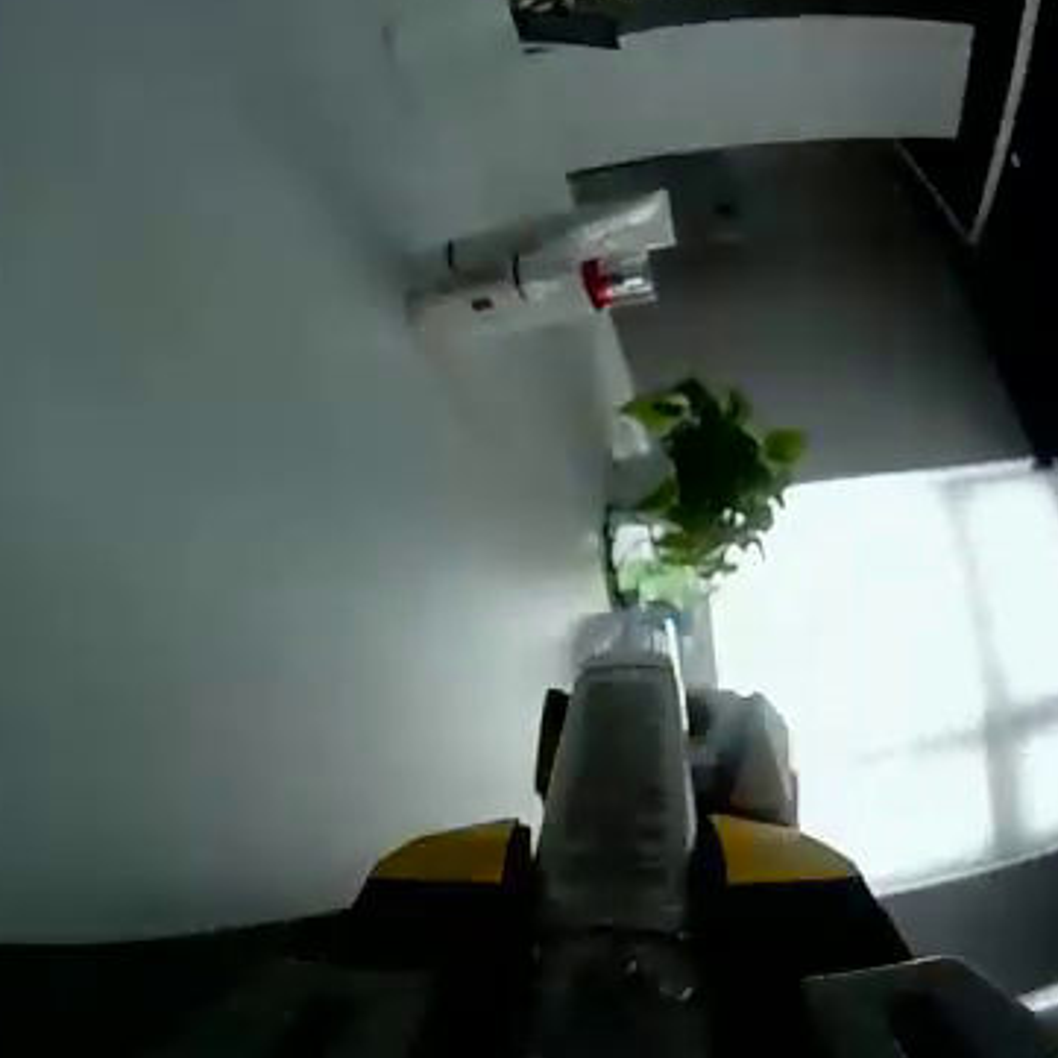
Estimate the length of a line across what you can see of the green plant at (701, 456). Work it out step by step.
Actual size ≈ 39.4 cm
Endpoints: (653, 568), (730, 391)
Size in the image = √((730 − 653)² + (568 − 391)²) = 193 px
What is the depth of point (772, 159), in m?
3.242
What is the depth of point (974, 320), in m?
2.744
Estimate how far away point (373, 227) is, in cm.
34.1
